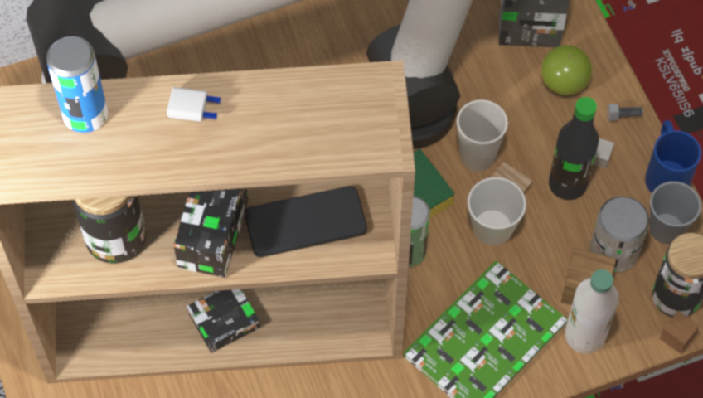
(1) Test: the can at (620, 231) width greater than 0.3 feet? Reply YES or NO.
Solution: NO
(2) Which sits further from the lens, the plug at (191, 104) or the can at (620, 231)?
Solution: can
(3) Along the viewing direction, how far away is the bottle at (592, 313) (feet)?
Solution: 7.9
